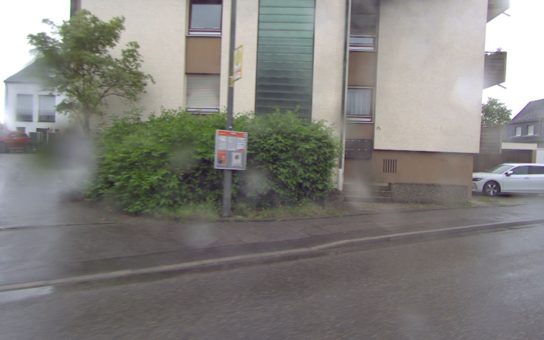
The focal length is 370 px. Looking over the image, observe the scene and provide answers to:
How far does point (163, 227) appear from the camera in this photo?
8.38 metres

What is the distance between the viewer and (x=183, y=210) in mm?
8290

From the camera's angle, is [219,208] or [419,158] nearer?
[219,208]

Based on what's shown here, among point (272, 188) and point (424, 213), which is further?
point (424, 213)

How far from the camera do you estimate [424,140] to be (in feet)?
47.4

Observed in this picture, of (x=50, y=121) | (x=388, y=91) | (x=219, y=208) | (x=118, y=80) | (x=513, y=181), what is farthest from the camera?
(x=50, y=121)

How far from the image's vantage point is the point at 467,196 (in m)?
14.6

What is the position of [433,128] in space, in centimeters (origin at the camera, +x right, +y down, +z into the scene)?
(616, -154, 1442)

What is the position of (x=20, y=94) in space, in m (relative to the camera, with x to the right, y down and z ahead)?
(-22.70, -6.57, 32.21)

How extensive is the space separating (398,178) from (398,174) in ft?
0.50

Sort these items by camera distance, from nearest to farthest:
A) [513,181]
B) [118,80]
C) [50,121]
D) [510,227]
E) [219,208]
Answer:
[219,208], [510,227], [118,80], [513,181], [50,121]

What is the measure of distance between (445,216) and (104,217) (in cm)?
861

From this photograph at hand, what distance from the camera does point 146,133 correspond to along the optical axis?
9611 mm

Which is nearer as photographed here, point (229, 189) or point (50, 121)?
point (229, 189)

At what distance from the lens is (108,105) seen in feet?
43.3

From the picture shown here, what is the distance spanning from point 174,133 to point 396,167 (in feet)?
30.2

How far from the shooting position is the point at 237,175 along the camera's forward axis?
926 centimetres

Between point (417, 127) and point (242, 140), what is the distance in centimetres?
863

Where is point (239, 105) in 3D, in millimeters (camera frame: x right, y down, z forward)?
(-1178, -2207, 13060)

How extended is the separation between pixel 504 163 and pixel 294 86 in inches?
431

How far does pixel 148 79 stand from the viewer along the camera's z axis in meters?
13.1

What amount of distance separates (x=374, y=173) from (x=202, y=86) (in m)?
7.36

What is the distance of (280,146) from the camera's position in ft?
31.2
